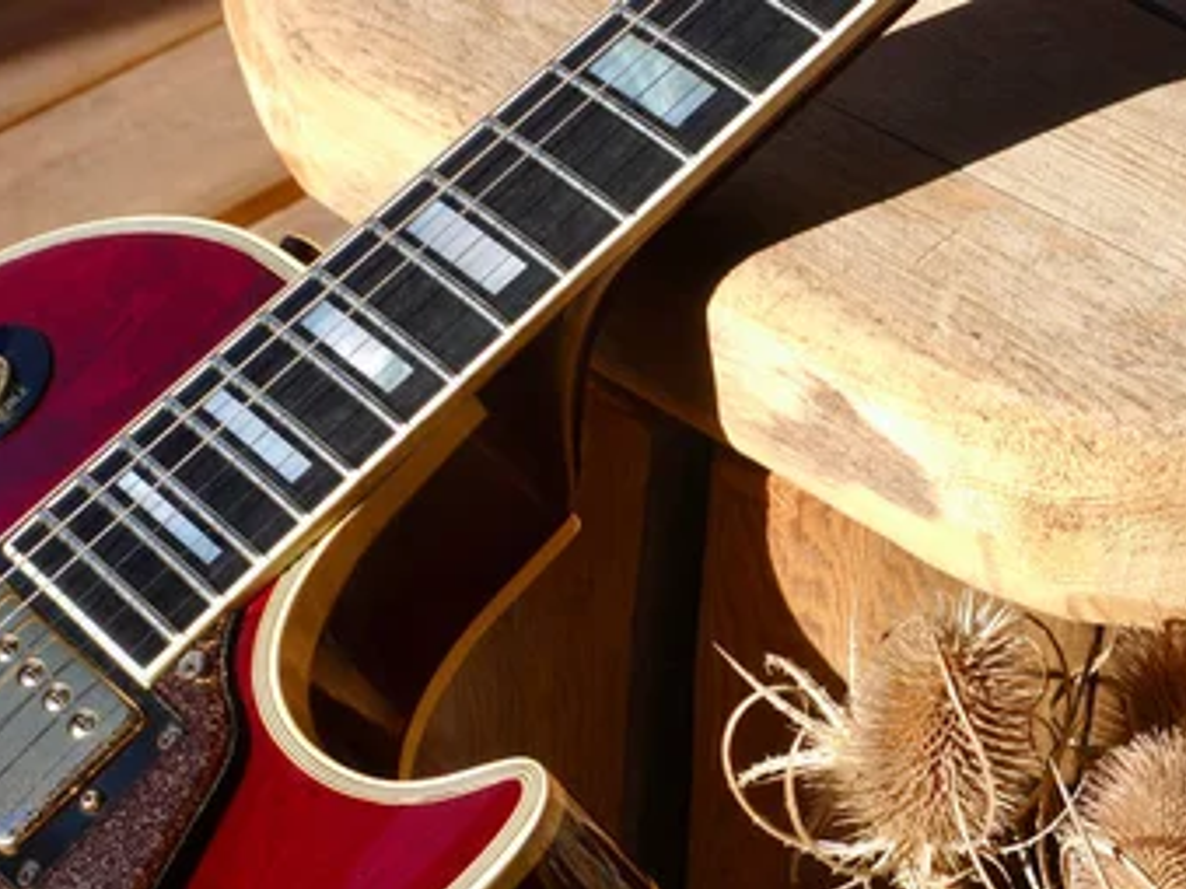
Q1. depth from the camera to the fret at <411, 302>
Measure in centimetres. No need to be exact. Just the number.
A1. 110

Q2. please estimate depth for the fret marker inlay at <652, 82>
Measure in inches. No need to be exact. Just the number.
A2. 44

